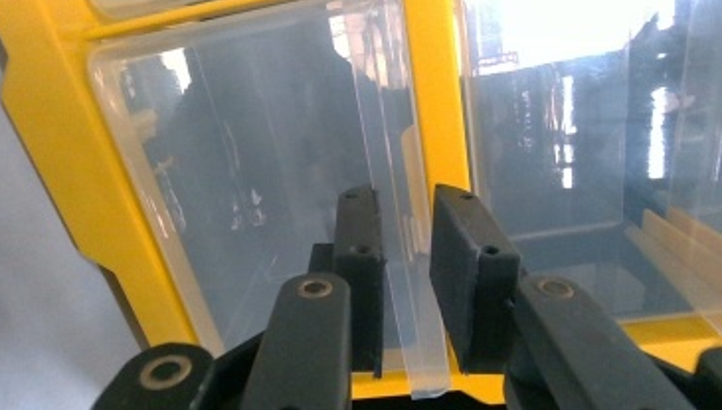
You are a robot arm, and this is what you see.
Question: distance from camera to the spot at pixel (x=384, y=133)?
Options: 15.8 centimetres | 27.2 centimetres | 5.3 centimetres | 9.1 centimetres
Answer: 9.1 centimetres

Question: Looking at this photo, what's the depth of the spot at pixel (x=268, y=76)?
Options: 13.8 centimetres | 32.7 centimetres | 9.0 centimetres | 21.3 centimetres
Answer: 9.0 centimetres

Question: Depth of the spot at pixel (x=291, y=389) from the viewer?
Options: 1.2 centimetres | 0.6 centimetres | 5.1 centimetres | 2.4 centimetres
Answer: 5.1 centimetres

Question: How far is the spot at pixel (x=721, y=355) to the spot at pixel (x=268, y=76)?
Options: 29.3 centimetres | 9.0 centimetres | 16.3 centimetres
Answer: 9.0 centimetres

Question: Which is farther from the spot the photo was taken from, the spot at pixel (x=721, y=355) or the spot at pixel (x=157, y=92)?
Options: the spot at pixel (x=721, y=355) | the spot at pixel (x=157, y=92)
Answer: the spot at pixel (x=157, y=92)

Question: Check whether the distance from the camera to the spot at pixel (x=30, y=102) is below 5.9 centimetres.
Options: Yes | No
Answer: No

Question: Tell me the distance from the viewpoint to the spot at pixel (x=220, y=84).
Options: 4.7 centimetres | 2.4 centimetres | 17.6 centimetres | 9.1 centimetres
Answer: 9.1 centimetres

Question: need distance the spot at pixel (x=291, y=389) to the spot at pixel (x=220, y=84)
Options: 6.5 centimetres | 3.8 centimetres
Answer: 6.5 centimetres

